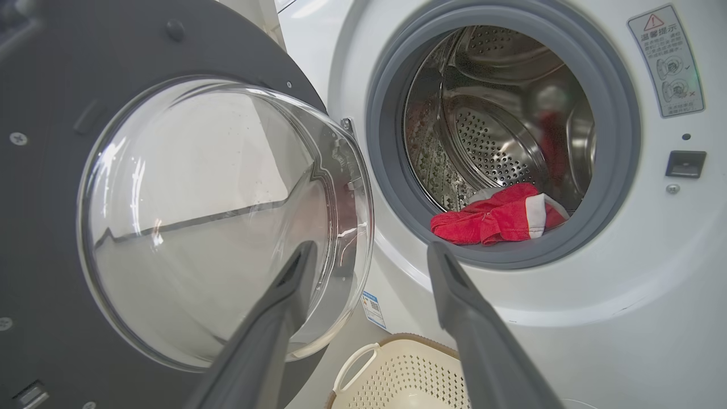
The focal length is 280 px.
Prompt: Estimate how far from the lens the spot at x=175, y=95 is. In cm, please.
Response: 19.6 cm

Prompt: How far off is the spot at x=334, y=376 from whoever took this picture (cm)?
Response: 57.3 cm

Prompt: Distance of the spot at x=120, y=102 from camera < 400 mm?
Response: yes

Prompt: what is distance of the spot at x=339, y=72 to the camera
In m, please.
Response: 0.392 m

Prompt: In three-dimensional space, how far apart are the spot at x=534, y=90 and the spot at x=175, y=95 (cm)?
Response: 54.4 cm

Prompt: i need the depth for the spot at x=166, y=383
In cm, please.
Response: 19.0 cm

